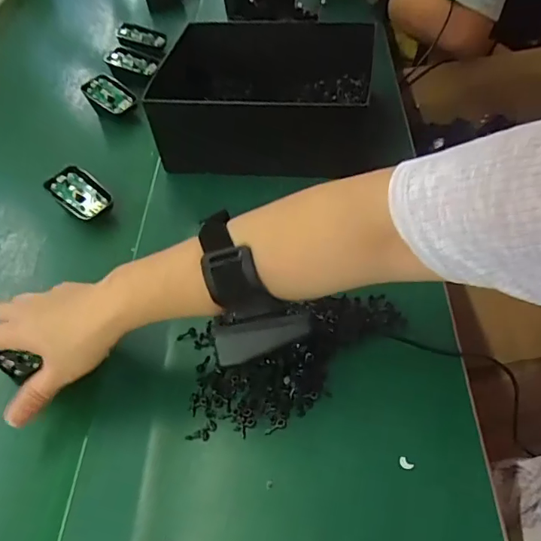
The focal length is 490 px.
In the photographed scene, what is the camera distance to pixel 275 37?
61.9cm

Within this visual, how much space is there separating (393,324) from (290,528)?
0.614 ft

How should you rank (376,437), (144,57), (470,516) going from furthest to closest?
1. (144,57)
2. (376,437)
3. (470,516)

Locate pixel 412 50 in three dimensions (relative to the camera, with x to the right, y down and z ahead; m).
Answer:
(0.252, -0.380, 0.902)

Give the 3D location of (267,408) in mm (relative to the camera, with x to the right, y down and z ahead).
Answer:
(-2, 108, 375)

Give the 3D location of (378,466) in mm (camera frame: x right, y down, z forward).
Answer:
(78, 141, 335)

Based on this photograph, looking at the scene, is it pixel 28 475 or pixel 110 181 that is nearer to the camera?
pixel 28 475

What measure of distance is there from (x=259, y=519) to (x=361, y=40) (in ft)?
1.73

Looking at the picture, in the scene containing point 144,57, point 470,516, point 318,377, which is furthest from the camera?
point 144,57

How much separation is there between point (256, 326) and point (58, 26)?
1.21 meters

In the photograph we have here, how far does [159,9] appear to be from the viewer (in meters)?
0.90

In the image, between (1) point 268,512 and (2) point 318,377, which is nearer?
(1) point 268,512

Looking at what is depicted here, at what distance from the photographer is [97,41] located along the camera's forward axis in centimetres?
130.3

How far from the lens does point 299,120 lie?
20.11 inches

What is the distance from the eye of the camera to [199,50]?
25.10 inches

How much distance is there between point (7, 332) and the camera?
37.3cm

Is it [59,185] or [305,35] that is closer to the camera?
[59,185]

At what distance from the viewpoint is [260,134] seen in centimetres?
53.2

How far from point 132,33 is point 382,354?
0.62 metres

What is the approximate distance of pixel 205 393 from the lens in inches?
15.26

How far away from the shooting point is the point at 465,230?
26.5 centimetres

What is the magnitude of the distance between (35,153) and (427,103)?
121.8 centimetres

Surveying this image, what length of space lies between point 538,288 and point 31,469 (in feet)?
1.23
